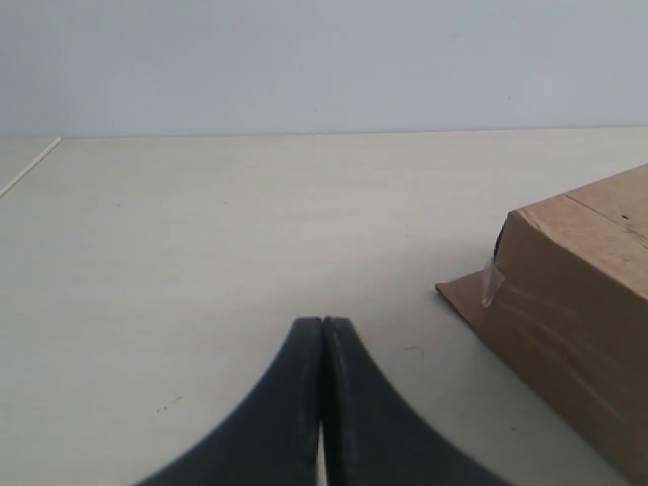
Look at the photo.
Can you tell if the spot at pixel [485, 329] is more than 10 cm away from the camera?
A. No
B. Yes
B
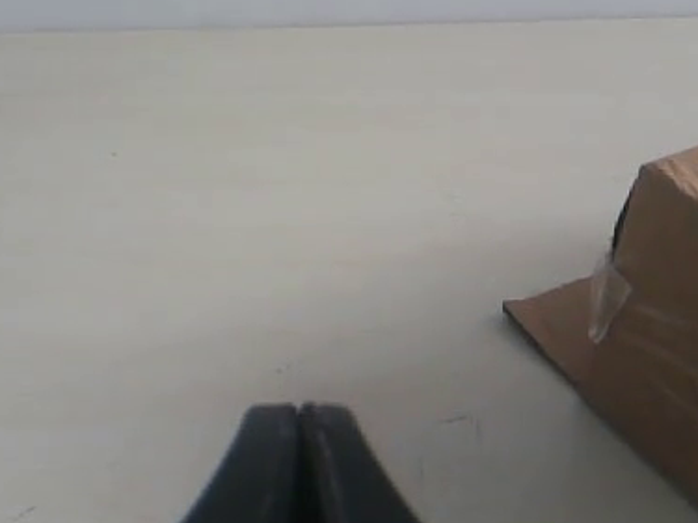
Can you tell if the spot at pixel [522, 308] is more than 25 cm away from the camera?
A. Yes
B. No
A
